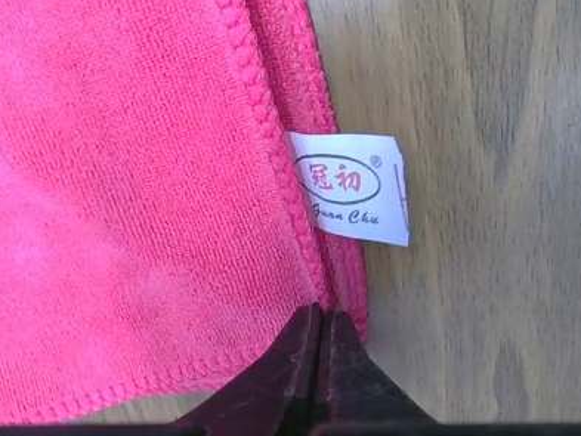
How far is pixel (x=170, y=201) from where the picture was taken?
A) 0.141 m
B) 0.067 m
A) 0.141 m

Distance between pixel (x=170, y=201) and the white tag at (x=351, y=188) please
A) 0.043 m
B) 0.026 m
A) 0.043 m

The white tag at (x=351, y=188): less than 0.09 m from camera?
A) Yes
B) No
B) No

Which is closer to where the photo was taken from, pixel (x=515, y=142) or pixel (x=136, y=309)?
A) pixel (x=515, y=142)
B) pixel (x=136, y=309)
A) pixel (x=515, y=142)

please estimate depth for pixel (x=450, y=376)
A) 0.158 m
B) 0.434 m
C) 0.262 m
D) 0.718 m
A) 0.158 m

